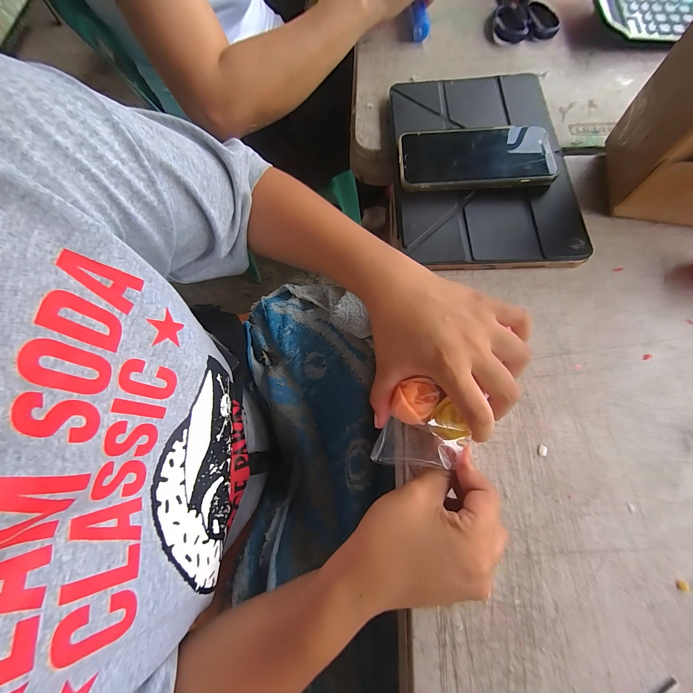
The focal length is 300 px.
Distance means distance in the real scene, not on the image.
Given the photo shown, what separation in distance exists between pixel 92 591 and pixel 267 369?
0.241m

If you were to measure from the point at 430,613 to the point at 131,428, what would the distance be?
0.241m

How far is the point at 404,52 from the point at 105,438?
576 millimetres

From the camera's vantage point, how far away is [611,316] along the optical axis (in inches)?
11.24

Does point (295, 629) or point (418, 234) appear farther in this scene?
point (418, 234)

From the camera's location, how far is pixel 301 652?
0.599 feet

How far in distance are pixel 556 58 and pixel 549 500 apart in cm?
55.6

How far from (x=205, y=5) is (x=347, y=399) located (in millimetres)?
482

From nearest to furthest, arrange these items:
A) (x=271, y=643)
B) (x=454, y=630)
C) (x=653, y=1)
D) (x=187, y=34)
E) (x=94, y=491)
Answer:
1. (x=94, y=491)
2. (x=271, y=643)
3. (x=454, y=630)
4. (x=187, y=34)
5. (x=653, y=1)

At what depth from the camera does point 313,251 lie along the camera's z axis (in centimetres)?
26.2

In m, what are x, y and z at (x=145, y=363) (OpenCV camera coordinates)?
(-0.132, 0.011, 0.200)

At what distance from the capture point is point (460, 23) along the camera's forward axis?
44.9 cm

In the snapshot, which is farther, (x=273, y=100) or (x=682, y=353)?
(x=273, y=100)

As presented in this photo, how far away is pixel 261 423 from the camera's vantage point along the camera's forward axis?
40.4cm

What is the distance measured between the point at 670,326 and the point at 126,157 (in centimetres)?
44.9

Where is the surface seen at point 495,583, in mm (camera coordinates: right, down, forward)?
(108, 172, 220)

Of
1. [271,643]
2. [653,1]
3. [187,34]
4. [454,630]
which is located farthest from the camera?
[653,1]

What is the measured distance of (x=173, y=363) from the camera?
0.218 meters

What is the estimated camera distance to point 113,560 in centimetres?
17.1

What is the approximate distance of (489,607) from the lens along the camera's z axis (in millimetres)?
216

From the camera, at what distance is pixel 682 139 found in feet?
0.806

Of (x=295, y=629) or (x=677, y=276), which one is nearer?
(x=295, y=629)

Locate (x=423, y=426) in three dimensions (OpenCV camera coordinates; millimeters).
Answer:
(66, 69, 259)
